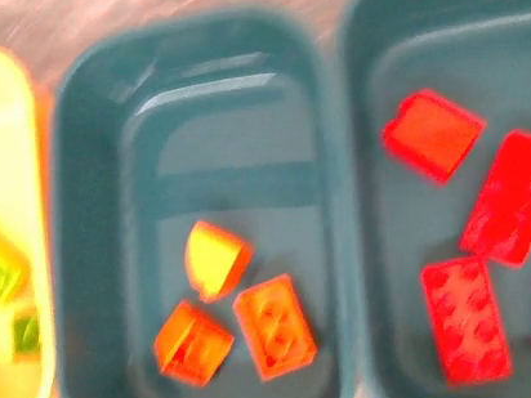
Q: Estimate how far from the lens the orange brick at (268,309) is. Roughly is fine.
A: Looks like 12 inches.
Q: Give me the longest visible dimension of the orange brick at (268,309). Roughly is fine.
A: Roughly 2 inches at its longest.
